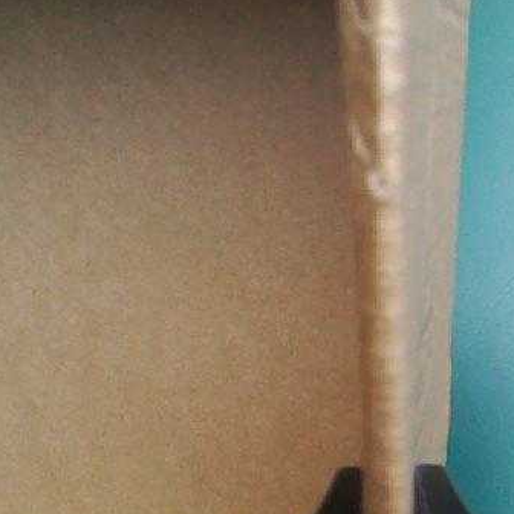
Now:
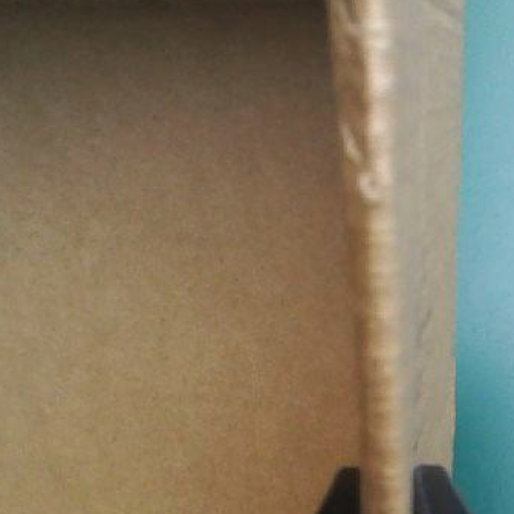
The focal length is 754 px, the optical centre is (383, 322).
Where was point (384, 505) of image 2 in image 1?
moved
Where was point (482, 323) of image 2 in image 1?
[501, 188]
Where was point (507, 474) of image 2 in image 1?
[499, 317]
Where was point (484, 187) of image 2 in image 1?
out of view
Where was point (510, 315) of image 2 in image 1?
out of view
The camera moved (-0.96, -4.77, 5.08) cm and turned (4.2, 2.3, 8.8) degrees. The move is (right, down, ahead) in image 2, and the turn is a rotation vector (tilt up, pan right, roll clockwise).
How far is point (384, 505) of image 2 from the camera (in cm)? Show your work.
Same point in image 1: it moved, so can't triangulate
Depth by eye ≈ 9.5 cm
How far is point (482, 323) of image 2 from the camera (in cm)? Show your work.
Same point in image 1: (501, 188)
Lens distortion: small
Corrected for the turn = (501, 188) rotated by (-4.2, -2.3, -8.8) degrees = (452, 231)
Parallax in y = 231 - 323 = -92 px
Pixels from centre = 231 - 322 = -91 px
Depth = (focal length × move down - pixels from centre × move ahead) / parallax = (754 × (-4.77) - (-91) × 5.08) / (-92) = (-3596.58 - (-462.28)) / (-92) = -3134.3 / (-92) = 34.1 cm
